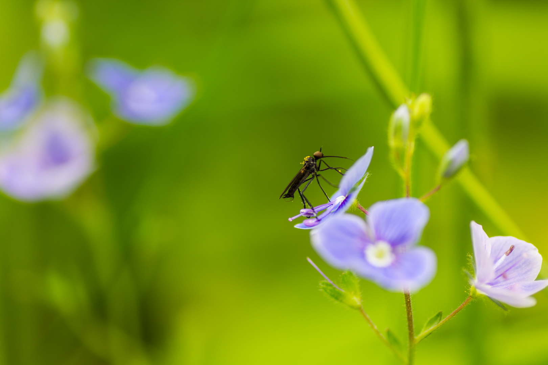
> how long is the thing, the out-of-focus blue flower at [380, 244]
1 centimeter
